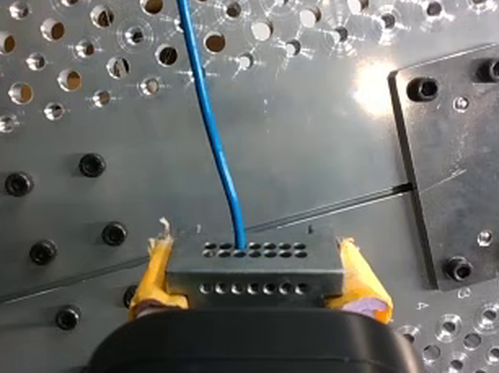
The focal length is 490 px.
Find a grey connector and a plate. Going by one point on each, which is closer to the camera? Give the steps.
Grey connector: at (250, 261), depth ≈ 11.5 cm
Plate: at (467, 160), depth ≈ 21.1 cm
Depths: 11.5 < 21.1
Answer: grey connector
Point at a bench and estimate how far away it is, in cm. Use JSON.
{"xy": [379, 88], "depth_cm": 20.7}
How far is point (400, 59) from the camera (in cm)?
20.5
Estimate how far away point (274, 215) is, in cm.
21.3
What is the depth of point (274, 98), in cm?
20.4
